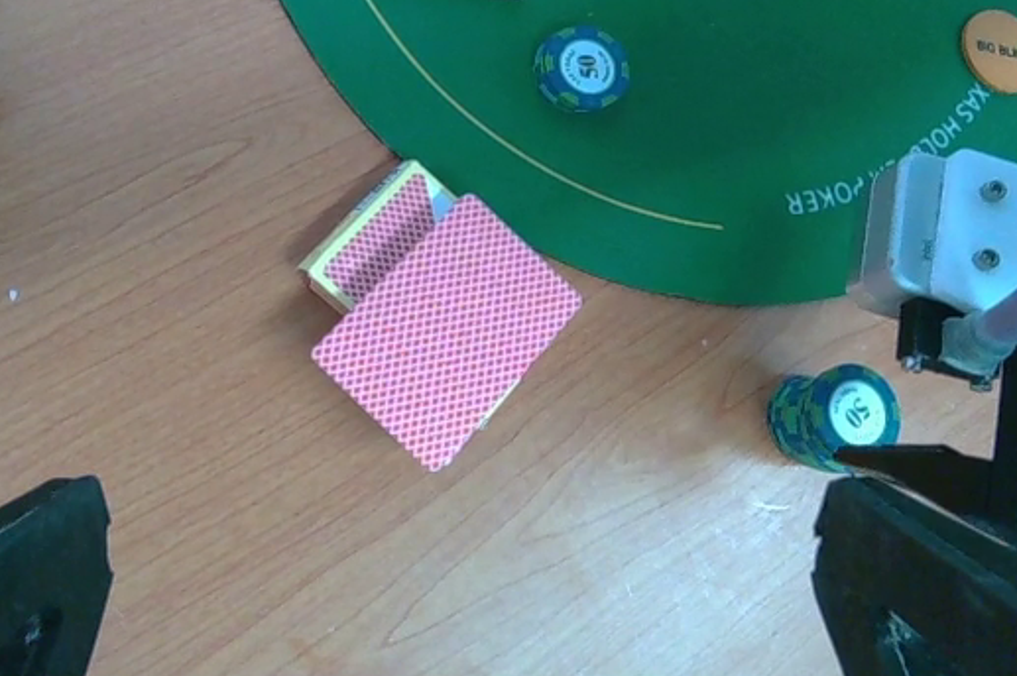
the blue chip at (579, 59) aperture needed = 4 centimeters
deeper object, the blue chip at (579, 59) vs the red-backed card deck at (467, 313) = the blue chip
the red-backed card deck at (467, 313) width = 6 centimeters
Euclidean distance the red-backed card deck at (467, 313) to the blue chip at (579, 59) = 13 centimeters
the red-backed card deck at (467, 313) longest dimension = 9 centimeters
